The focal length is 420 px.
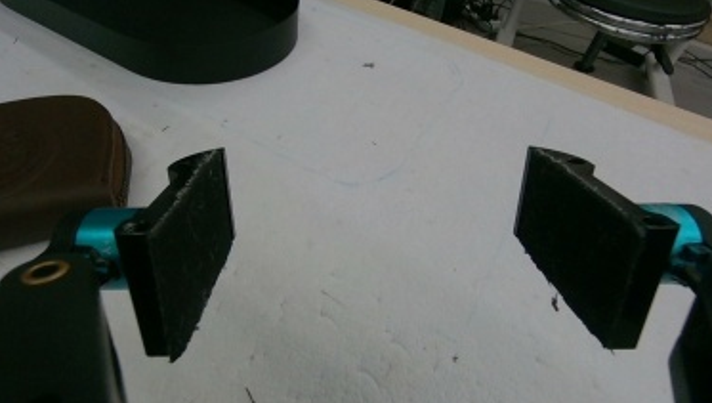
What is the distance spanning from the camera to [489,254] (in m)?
0.221

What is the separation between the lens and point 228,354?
0.171 m

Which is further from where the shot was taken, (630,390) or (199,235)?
(630,390)

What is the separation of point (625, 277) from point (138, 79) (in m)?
0.308

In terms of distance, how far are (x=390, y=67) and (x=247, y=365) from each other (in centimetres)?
24.8

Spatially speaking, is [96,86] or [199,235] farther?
[96,86]

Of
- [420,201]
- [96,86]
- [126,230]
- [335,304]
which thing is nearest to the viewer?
[126,230]

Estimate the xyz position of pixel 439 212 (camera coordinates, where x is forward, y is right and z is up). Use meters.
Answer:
(0.236, 0.047, -0.006)

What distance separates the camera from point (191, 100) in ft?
0.912

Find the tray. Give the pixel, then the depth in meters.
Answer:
(155, 25), 0.335 meters

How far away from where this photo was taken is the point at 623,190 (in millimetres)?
266

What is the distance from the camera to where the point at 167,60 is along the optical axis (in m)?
0.275

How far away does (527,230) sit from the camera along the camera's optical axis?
11.6cm

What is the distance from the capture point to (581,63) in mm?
1020

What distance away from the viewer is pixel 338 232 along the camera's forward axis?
0.719ft

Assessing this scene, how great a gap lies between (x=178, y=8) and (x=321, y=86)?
0.546 feet

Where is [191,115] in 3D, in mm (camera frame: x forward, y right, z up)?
(267, -108, 56)

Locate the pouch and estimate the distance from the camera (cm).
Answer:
(21, 170), 18.7 cm

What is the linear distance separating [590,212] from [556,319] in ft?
0.436
